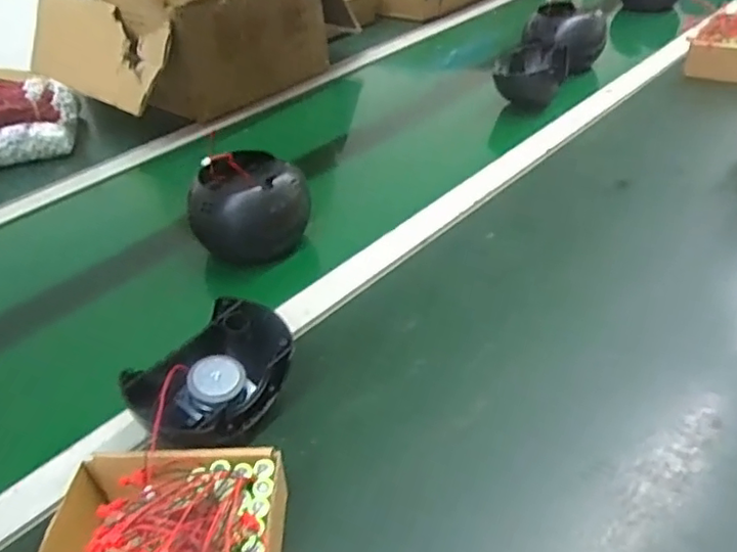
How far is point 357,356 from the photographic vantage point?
54.7 cm

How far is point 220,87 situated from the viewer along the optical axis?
3.375 ft

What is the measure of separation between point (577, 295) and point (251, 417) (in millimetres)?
361

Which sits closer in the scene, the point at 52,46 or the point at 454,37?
the point at 52,46

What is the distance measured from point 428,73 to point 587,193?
27.96 inches

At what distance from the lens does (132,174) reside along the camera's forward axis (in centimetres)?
93.2

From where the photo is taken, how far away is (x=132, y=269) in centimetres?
72.7

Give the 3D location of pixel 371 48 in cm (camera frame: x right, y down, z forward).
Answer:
(0.5, -46.4, 126.7)

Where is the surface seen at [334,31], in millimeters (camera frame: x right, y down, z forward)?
(-66, -470, 1191)

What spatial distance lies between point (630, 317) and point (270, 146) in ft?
2.003

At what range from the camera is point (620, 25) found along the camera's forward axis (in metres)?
1.341

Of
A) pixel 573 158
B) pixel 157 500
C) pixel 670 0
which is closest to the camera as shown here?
pixel 157 500

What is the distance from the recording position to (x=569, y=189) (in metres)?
0.753

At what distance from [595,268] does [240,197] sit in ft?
1.249

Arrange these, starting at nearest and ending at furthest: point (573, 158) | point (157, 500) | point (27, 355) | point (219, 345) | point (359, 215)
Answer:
point (157, 500) < point (219, 345) < point (27, 355) < point (573, 158) < point (359, 215)

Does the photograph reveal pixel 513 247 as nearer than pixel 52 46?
Yes

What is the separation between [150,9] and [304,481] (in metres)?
0.728

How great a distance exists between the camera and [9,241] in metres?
0.801

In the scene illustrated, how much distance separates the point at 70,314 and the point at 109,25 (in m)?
0.507

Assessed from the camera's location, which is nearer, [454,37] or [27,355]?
[27,355]

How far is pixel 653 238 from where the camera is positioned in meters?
0.703

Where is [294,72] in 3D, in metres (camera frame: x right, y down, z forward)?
(-0.131, -0.360, 1.093)

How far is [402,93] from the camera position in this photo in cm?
132.1
